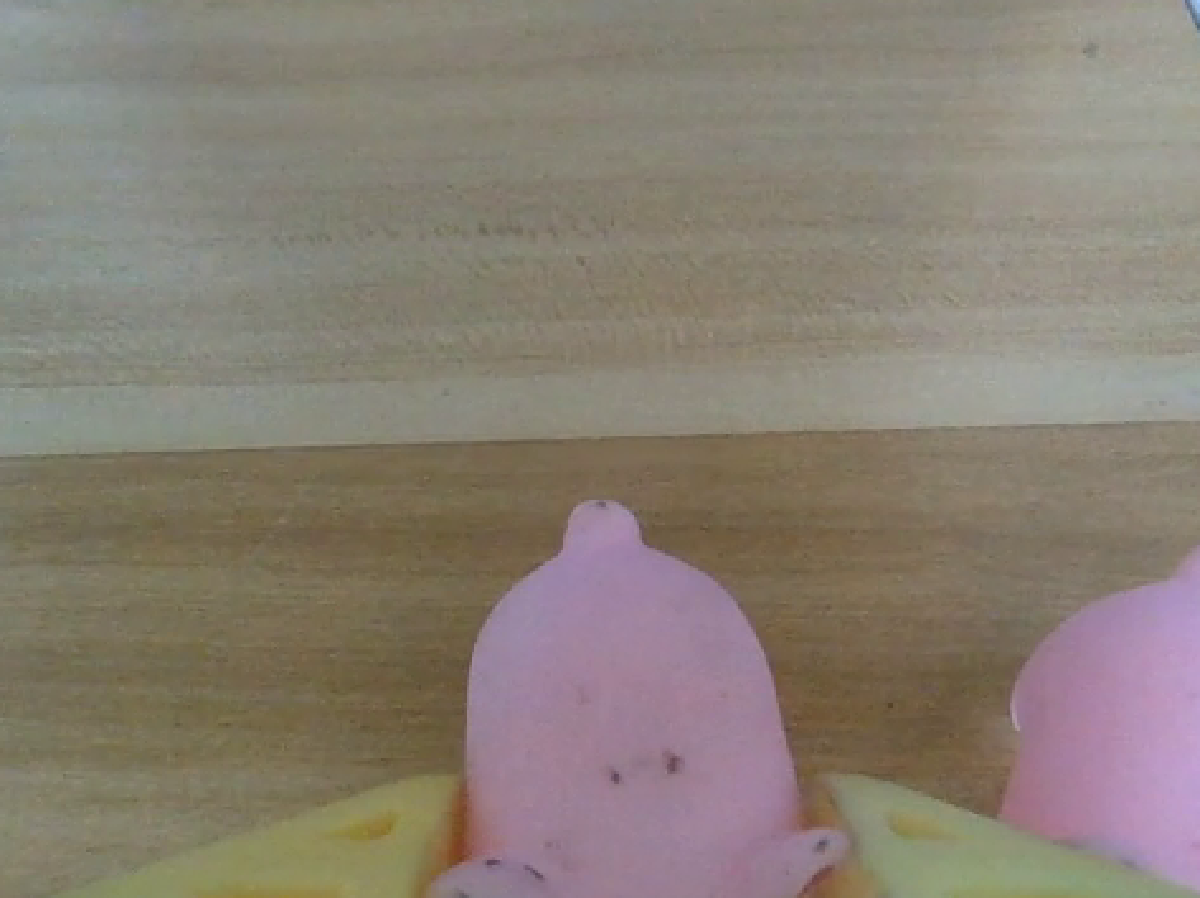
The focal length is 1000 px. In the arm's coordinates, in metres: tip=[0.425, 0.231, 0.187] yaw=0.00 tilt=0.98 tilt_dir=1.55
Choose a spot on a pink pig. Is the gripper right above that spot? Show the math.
Pink pig: pixel (638, 873)
Where the gripper would land: (643, 825)
Gap right in the image: about -0.001 m
Gap up in the image: about -0.006 m
Image right, in the arm's axes = (cos(yaw), sin(yaw)) = (cos(0.00), sin(0.00)) = (1.000, 0.000)
Image up, in the arm's axes = (-sin(yaw), cos(yaw)) = (0.000, 1.000)
Move = gap right * image right + gap up * image up = -0.001 * (1.000, 0.000) + (-0.006) * (0.000, 1.000) = (-0.001, -0.006) m
Goal = tip + move = (0.425, 0.231) + (-0.001, -0.006) = (0.424, 0.225) m
Distance to move = sqrt((-0.001)^2 + (-0.006)^2) = 0.006 m
Lined up (within 0.02 m)? 0.006 < 0.02, so yes
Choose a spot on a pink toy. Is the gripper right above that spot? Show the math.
Pink toy: pixel (1196, 747)
Where the gripper would land: (643, 825)
Gap right in the image: about 0.044 m
Gap up in the image: about 0.004 m
Image right, in the arm's axes = (cos(yaw), sin(yaw)) = (cos(0.00), sin(0.00)) = (1.000, 0.000)
Image up, in the arm's axes = (-sin(yaw), cos(yaw)) = (0.000, 1.000)
Move = gap right * image right + gap up * image up = 0.044 * (1.000, 0.000) + 0.004 * (0.000, 1.000) = (0.044, 0.004) m
Goal = tip + move = (0.425, 0.231) + (0.044, 0.004) = (0.469, 0.235) m
Distance to move = sqrt(0.044^2 + 0.004^2) = 0.044 m
Lined up (within 0.02 m)? 0.044 >= 0.02, so no
